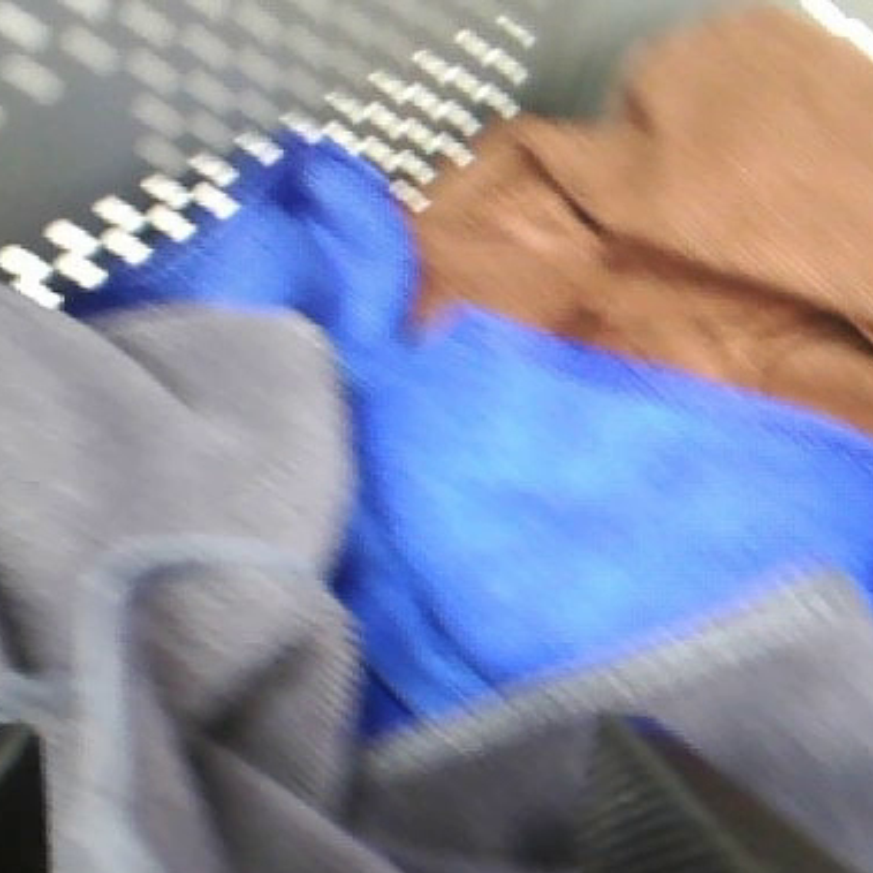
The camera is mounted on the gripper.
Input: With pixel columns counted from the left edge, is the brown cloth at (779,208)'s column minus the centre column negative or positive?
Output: positive
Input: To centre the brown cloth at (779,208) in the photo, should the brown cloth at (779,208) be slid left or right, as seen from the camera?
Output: left
